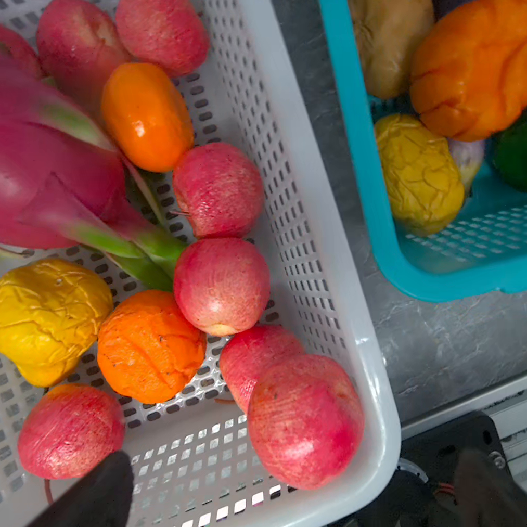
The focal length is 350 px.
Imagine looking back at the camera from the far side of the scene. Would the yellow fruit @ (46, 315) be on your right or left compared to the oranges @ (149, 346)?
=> Right
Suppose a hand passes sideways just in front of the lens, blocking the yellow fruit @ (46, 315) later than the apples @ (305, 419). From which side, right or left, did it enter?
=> Right
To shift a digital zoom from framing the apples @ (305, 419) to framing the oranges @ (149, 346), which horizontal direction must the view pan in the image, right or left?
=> Left
